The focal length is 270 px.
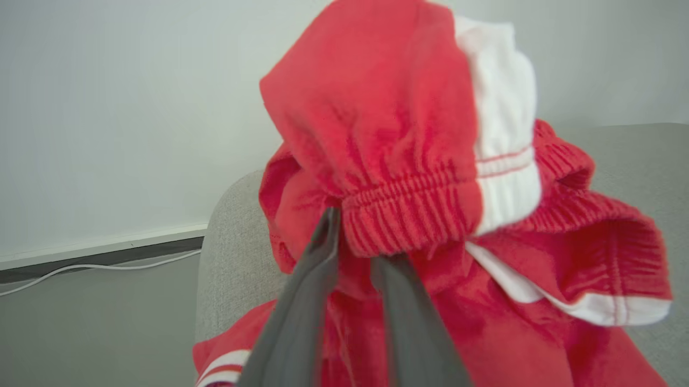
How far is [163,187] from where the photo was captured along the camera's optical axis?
1.485 ft

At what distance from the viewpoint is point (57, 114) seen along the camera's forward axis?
336mm

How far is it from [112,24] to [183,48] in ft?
0.248

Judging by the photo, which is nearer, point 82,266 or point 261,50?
point 261,50

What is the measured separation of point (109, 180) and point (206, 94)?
0.734 ft

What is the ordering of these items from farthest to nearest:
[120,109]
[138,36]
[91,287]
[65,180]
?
[91,287] → [65,180] → [120,109] → [138,36]

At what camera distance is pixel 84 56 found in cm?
30.3

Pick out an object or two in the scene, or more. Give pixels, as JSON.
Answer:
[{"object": "clothing", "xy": [403, 162]}, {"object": "seat", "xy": [231, 242]}]

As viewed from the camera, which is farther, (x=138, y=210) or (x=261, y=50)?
(x=138, y=210)

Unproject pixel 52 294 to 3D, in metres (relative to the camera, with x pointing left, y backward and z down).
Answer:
(0.512, -0.438, 0.179)

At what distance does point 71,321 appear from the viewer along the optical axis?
1.346ft

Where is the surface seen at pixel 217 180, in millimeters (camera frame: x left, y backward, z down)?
(228, -476, -20)

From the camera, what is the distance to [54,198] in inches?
16.22

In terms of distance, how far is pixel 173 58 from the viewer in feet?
1.093

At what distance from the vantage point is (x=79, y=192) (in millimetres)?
417

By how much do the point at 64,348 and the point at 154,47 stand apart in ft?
1.532

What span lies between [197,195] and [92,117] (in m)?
0.186

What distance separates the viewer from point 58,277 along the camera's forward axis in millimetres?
460
